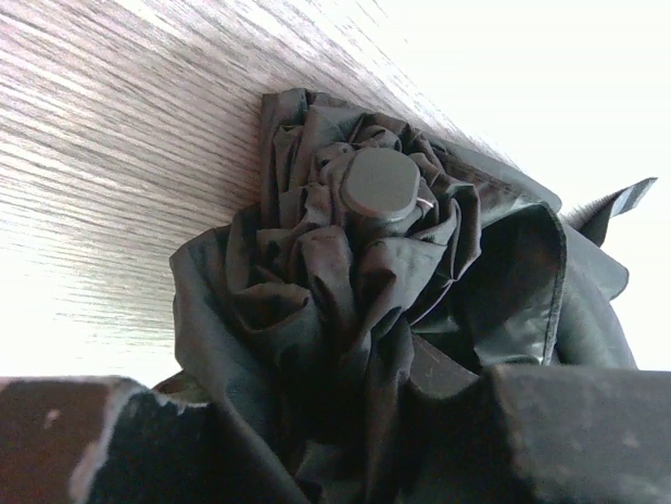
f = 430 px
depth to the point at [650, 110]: 26.1 cm
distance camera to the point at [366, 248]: 9.1 cm
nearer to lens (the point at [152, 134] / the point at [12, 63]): the point at [12, 63]
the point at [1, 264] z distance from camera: 9.8 cm
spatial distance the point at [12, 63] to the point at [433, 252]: 9.1 cm
